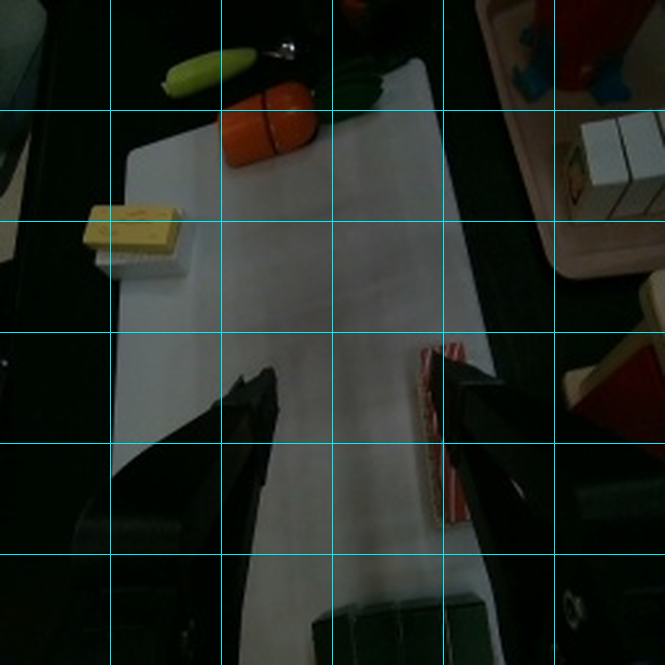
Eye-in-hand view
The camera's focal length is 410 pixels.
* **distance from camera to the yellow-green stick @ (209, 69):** 35.4 centimetres
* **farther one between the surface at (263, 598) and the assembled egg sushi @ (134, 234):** the assembled egg sushi @ (134, 234)
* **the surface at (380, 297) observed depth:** 29.1 centimetres
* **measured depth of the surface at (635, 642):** 6.2 centimetres
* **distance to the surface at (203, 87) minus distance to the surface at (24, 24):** -33.6 centimetres
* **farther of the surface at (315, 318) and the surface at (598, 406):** the surface at (315, 318)
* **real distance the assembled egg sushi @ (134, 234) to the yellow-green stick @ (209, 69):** 13.9 centimetres
